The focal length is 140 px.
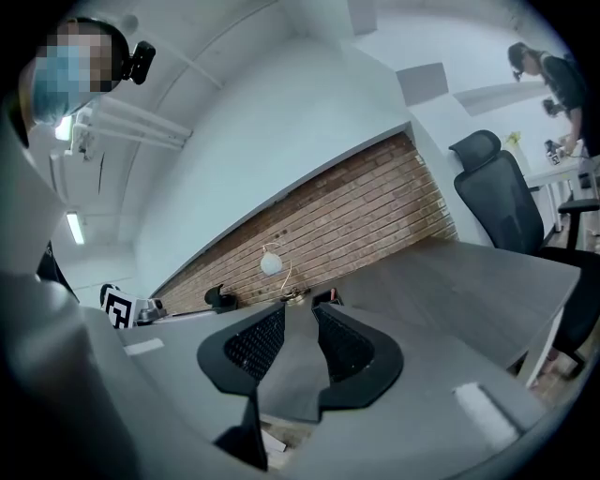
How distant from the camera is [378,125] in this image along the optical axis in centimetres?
63.2

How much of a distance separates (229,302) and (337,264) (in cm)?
100.9

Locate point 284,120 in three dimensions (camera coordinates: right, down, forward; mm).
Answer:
(-114, -804, 827)

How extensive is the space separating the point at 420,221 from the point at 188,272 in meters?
2.46

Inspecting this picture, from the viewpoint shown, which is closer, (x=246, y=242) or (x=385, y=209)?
(x=385, y=209)

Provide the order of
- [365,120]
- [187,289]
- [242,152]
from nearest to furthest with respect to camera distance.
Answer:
[365,120], [242,152], [187,289]

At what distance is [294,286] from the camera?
3.370ft

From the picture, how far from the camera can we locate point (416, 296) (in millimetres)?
337

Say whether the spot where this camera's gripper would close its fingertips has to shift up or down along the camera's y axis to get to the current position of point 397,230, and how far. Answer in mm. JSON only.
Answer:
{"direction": "up", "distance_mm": 85}

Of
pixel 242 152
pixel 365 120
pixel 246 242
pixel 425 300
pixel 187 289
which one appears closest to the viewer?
pixel 425 300

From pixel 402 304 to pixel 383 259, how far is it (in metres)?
0.48

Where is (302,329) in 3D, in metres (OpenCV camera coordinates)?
(0.006, 0.374, 0.502)

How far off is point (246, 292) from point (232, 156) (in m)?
1.19

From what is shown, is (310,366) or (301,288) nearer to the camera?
(310,366)

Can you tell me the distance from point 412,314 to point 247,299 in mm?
1284

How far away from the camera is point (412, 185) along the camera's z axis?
70.9 cm

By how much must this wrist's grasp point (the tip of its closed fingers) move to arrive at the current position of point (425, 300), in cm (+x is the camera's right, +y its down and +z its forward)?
(35.4, 12.9, 19.3)

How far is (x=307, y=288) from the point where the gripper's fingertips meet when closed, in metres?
0.94

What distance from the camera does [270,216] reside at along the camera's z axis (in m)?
1.06

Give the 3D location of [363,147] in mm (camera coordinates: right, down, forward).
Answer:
(373, -526, 729)

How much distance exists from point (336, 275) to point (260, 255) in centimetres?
61.2

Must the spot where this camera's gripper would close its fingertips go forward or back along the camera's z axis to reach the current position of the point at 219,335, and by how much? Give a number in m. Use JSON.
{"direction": "back", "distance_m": 0.050}

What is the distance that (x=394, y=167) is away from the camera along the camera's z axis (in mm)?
740

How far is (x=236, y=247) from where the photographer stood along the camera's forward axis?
3.960ft

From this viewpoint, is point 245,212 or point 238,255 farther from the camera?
point 238,255

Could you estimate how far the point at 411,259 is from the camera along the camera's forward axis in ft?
1.91

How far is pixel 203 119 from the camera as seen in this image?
115.8 cm
